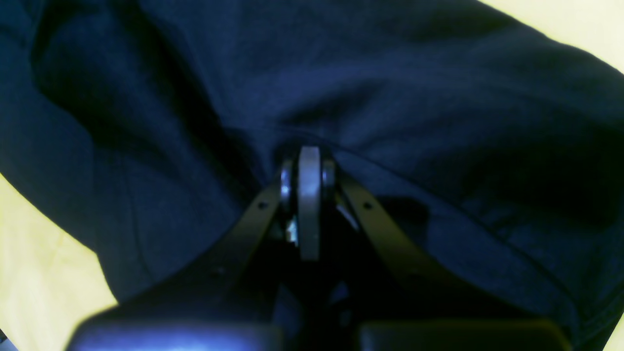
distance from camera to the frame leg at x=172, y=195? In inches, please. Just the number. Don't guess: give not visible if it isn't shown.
not visible
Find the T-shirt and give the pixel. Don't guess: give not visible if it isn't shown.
x=389, y=73
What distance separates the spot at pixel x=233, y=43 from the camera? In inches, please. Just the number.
5.0
